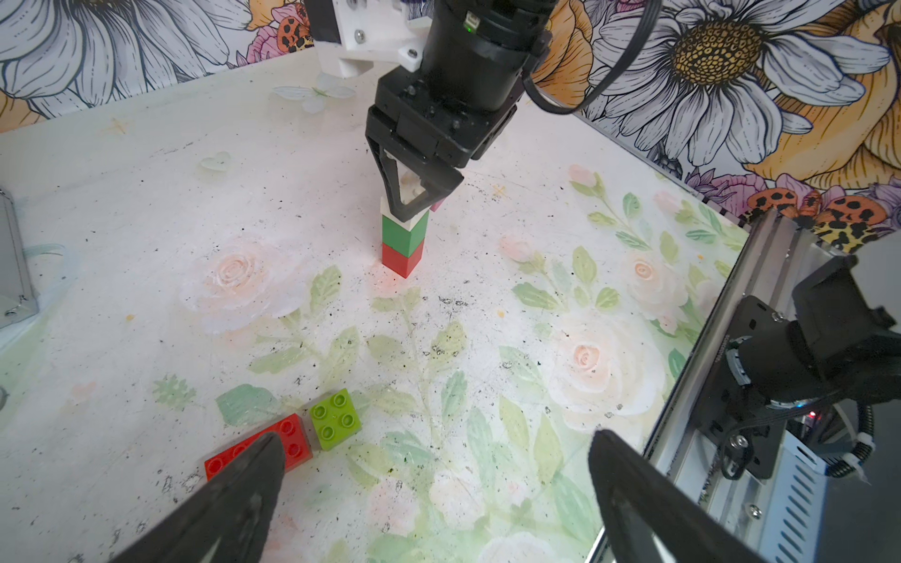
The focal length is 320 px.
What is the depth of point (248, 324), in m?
0.289
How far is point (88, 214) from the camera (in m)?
0.324
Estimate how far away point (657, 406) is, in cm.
30.5
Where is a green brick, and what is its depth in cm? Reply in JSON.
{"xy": [333, 413], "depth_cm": 24.4}
